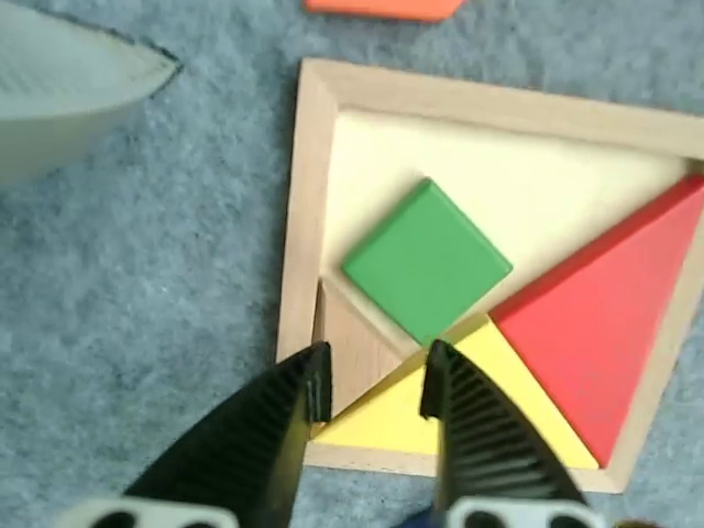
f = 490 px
Query: In pixel coordinates, is x of the red triangle at (583, 323) minus x of the green square negative or positive?
Result: positive
Query: If the green square is dragged toward the red triangle at (583, 323), which side of the green square leads, right or left?
Result: right
